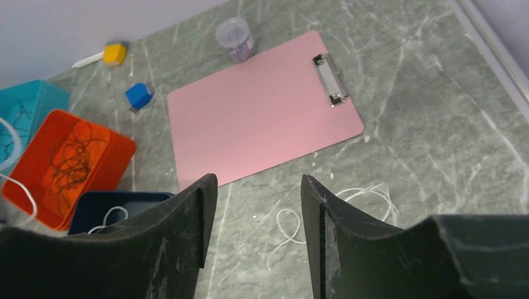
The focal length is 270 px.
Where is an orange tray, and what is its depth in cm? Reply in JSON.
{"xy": [74, 161], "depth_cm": 53.7}
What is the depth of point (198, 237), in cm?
10.8
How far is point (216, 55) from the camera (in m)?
0.531
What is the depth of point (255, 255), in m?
0.385
